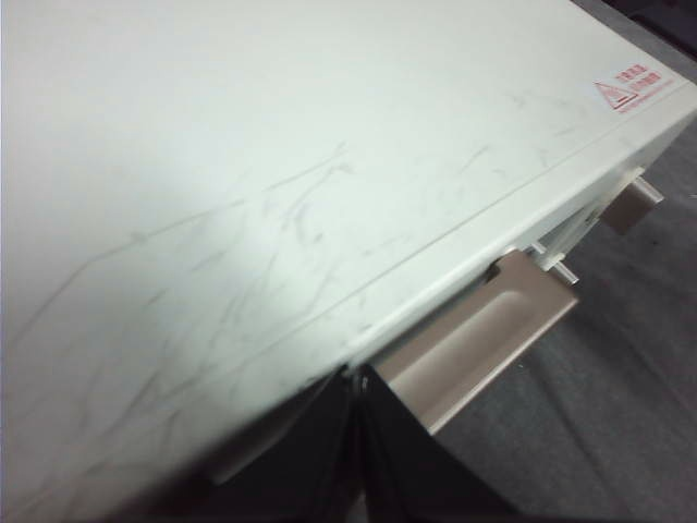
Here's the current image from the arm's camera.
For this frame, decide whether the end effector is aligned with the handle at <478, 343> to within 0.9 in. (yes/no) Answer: No.
